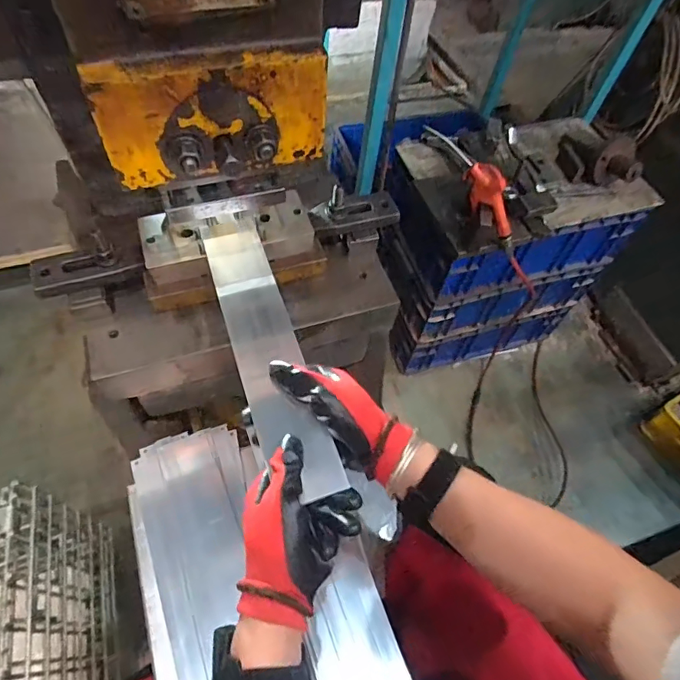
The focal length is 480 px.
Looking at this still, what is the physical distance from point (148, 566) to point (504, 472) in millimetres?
934

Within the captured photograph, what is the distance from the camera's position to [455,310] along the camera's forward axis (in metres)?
1.09

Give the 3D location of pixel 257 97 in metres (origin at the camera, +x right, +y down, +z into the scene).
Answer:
(-0.061, -0.179, 0.354)

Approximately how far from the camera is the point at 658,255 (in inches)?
47.51

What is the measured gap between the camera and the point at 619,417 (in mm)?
1287

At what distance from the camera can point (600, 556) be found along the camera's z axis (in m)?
0.34

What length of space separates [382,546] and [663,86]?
1128mm

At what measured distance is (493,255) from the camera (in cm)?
91.7

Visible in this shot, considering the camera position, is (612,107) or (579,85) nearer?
(612,107)

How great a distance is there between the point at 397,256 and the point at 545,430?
60.6 centimetres

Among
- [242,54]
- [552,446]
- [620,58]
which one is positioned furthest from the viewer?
[552,446]

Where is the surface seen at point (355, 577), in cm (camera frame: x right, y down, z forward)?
(1.7, 25.5, 51.3)

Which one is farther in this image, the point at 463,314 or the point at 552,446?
the point at 552,446

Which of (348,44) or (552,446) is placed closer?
(552,446)

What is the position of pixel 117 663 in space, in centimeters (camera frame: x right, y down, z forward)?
(-37.0, 53.8, 79.5)

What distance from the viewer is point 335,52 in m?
1.63

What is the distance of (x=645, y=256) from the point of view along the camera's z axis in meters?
1.24

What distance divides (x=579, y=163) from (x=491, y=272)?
27.8 centimetres

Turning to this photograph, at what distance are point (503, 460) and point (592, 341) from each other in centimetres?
48.8

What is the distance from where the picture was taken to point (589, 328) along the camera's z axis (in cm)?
143.4

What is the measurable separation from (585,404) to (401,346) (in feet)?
1.72

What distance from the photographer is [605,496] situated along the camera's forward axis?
1173mm

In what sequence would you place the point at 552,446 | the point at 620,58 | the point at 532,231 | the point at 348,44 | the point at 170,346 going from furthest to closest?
1. the point at 348,44
2. the point at 552,446
3. the point at 620,58
4. the point at 532,231
5. the point at 170,346
